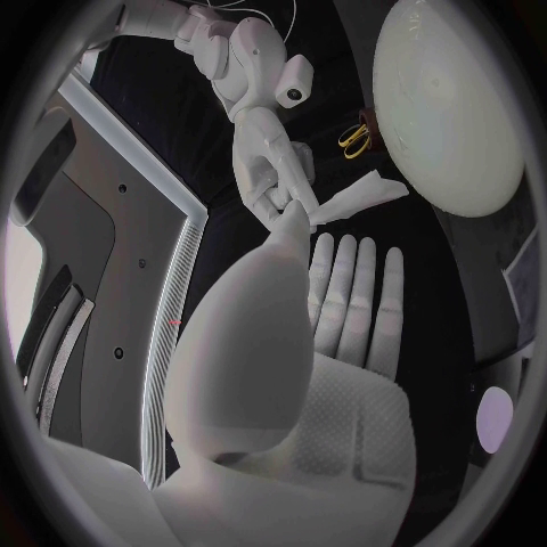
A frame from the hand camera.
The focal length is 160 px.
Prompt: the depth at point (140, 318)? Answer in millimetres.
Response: 1011 mm

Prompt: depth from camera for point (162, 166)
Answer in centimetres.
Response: 110.3 cm

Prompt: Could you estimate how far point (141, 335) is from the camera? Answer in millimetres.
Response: 1004 mm

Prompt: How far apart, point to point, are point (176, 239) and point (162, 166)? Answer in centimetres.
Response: 60.0 cm

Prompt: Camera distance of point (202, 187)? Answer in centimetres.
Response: 130.9 cm

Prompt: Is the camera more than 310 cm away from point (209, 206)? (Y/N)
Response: N

